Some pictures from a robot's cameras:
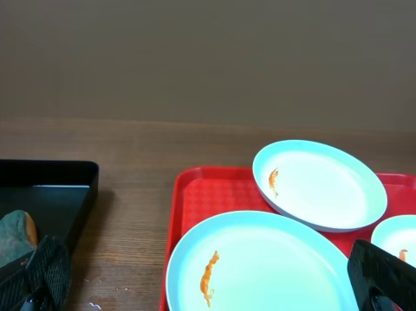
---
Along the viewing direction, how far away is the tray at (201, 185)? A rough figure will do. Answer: Estimated at 17 inches.
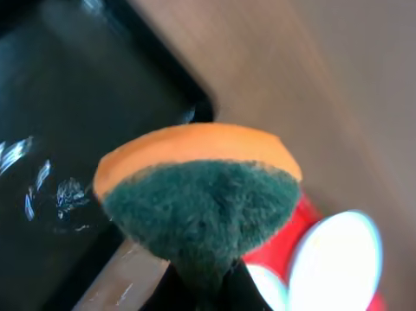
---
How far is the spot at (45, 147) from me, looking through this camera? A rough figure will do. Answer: The spot at (45, 147) sits about 9 inches away.
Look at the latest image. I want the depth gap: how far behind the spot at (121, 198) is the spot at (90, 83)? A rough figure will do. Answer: About 7 inches.
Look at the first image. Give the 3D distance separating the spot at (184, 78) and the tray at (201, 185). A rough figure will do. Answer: roughly 10 inches
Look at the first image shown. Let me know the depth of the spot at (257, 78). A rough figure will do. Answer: 22 inches or so.
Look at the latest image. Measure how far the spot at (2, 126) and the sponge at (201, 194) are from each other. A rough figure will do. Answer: I'd say 9 inches.
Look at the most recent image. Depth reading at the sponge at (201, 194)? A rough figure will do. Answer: It's roughly 3 inches from the lens.
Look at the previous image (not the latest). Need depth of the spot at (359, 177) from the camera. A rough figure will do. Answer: Somewhere near 17 inches.
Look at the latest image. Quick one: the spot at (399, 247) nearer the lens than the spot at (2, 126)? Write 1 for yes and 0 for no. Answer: 0
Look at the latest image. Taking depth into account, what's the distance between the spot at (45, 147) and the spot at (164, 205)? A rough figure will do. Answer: 8 inches or so.
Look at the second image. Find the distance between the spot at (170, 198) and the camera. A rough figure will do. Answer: 3 inches.
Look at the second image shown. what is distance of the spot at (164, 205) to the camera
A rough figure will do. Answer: Maybe 3 inches.
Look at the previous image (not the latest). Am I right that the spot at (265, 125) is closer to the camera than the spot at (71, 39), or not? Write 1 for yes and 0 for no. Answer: 0
